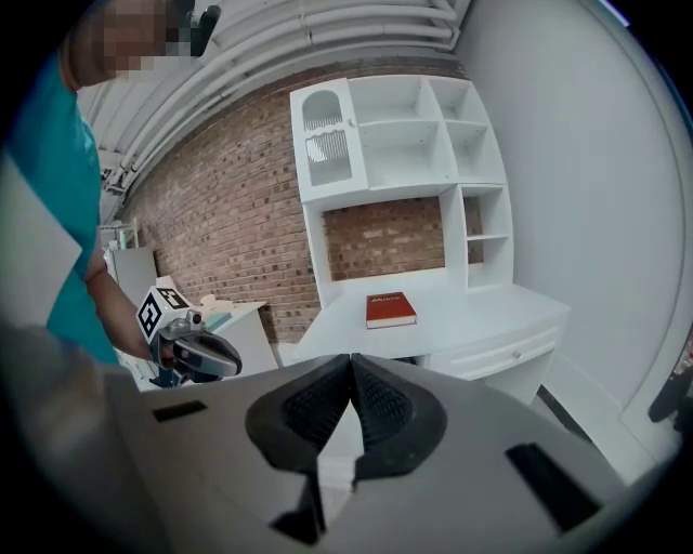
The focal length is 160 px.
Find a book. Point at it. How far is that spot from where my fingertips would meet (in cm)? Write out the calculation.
Where the fingertips would meet: at (340, 354), depth ≈ 10.7 cm
Book: at (392, 311), depth ≈ 58.3 cm
Ahead = object depth − fingertip depth = 58.3 − 10.7 = 47.6 cm
Right of the fingertips ≈ 16.0 cm
Down from the fingertips ≈ 6.9 cm
Distance = √(ahead² + right² + down²) = √(47.6² + 16.0² + 6.9²) = 50.7 cm
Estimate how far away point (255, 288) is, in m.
1.16
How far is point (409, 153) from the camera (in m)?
0.78
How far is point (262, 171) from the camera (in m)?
0.96
